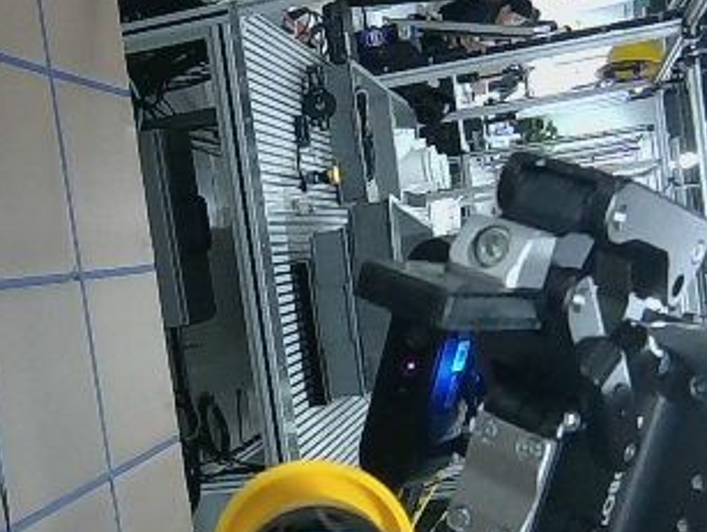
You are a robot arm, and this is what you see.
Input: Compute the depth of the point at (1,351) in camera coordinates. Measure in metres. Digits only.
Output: 1.04
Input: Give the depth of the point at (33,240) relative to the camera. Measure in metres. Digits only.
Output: 1.13
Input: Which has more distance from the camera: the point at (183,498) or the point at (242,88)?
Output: point at (242,88)
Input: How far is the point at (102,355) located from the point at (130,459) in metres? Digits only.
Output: 0.14
